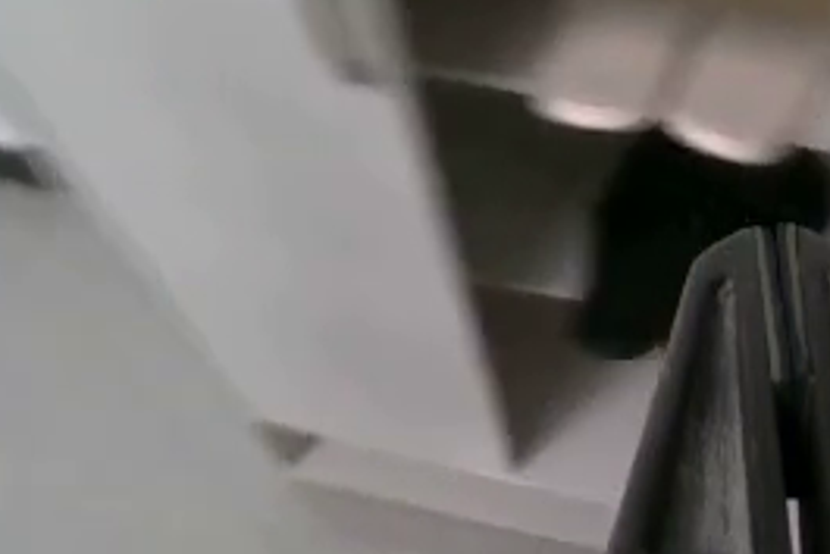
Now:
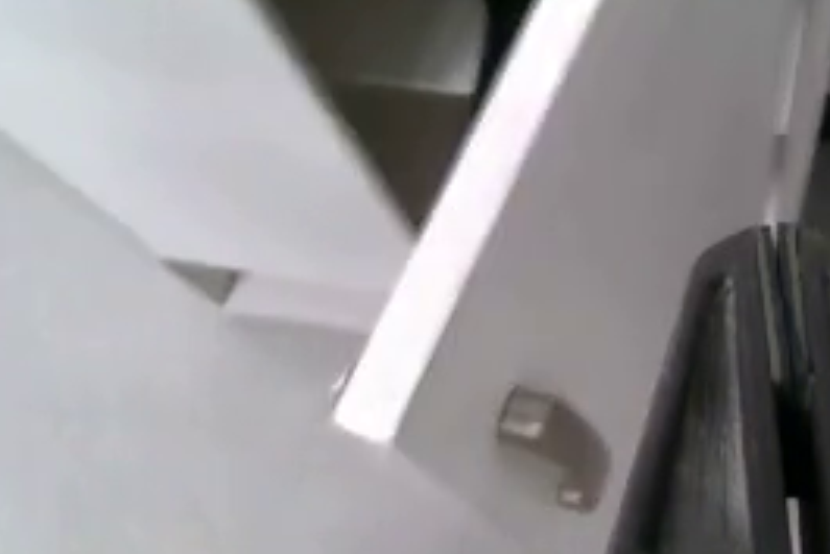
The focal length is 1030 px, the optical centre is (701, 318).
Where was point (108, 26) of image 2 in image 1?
[307, 218]
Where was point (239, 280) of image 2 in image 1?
[313, 445]
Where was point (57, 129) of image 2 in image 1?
[220, 297]
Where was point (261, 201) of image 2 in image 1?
[372, 375]
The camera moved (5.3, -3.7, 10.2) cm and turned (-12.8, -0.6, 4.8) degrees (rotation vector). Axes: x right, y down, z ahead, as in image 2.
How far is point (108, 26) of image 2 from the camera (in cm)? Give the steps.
Same point in image 1: (307, 218)
Lens distortion: small
Without the rotation = (307, 218) rotated by (12.8, 0.6, -4.8) degrees = (285, 13)
Parallax in x = 285 - 108 = 177 px
Pixels from centre = 285 - 701 = -416 px
Depth = (focal length · move right - pixels from centre · move ahead) / parallax = (1030 · 5.3 - (-416) · 10.2) / 177 = (5459 - (-4243.2)) / 177 = 9702.2 / 177 = 54.8 cm
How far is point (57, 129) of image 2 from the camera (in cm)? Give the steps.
Same point in image 1: (220, 297)
Lens distortion: small
Without the rotation = (220, 297) rotated by (12.8, 0.6, -4.8) degrees = (211, 104)
Parallax in x = 211 - 57 = 154 px
Pixels from centre = 211 - 701 = -490 px
Depth = (focal length · move right - pixels from centre · move ahead) / parallax = (1030 · 5.3 - (-490) · 10.2) / 154 = (5459 - (-4998)) / 154 = 10457 / 154 = 67.9 cm
